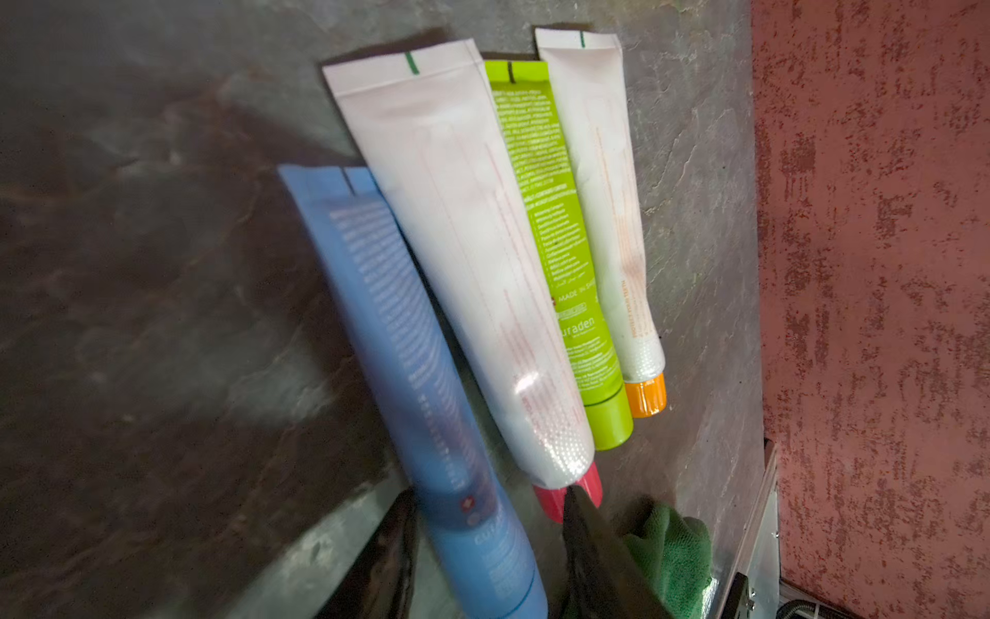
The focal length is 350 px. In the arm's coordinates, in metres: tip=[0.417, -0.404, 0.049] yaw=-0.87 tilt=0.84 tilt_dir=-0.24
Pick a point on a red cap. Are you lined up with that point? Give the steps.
Red cap: pixel (551, 497)
Spot straight below the gripper: (482, 497)
Gap right in the image ≈ 0.042 m
Gap up in the image ≈ -0.018 m
Image right, in the arm's axes = (cos(yaw), sin(yaw)) = (cos(-0.87), sin(-0.87)) = (0.645, -0.764)
Image up, in the arm's axes = (-sin(yaw), cos(yaw)) = (0.764, 0.645)
Move = gap right × image right + gap up × image up = 0.042 × (0.645, -0.764) + (-0.018) × (0.764, 0.645) = (0.013, -0.044) m
Target = tip + move = (0.417, -0.404) + (0.013, -0.044) = (0.430, -0.448) m
Length of the move = √(0.013² + (-0.044)²) = 0.046 m
Lined up (within 0.02 m)? 0.046 ≥ 0.02, so no
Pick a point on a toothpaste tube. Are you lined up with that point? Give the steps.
Toothpaste tube: pixel (520, 80)
Spot straight below the gripper: (482, 497)
Gap right in the image ≈ 0.034 m
Gap up in the image ≈ 0.131 m
Image right, in the arm's axes = (cos(yaw), sin(yaw)) = (cos(-0.87), sin(-0.87)) = (0.645, -0.764)
Image up, in the arm's axes = (-sin(yaw), cos(yaw)) = (0.764, 0.645)
Move = gap right × image right + gap up × image up = 0.034 × (0.645, -0.764) + 0.131 × (0.764, 0.645) = (0.122, 0.059) m
Target = tip + move = (0.417, -0.404) + (0.122, 0.059) = (0.539, -0.345) m
Length of the move = √(0.122² + 0.059²) = 0.136 m
Lined up (within 0.02 m)? 0.136 ≥ 0.02, so no
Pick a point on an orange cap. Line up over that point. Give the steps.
Orange cap: pixel (647, 394)
Spot straight below the gripper: (482, 497)
Gap right in the image ≈ 0.108 m
Gap up in the image ≈ 0.008 m
Image right, in the arm's axes = (cos(yaw), sin(yaw)) = (cos(-0.87), sin(-0.87)) = (0.645, -0.764)
Image up, in the arm's axes = (-sin(yaw), cos(yaw)) = (0.764, 0.645)
Move = gap right × image right + gap up × image up = 0.108 × (0.645, -0.764) + 0.008 × (0.764, 0.645) = (0.076, -0.077) m
Target = tip + move = (0.417, -0.404) + (0.076, -0.077) = (0.493, -0.481) m
Length of the move = √(0.076² + (-0.077)²) = 0.108 m
Lined up already (within 0.02 m)? 0.108 ≥ 0.02, so no
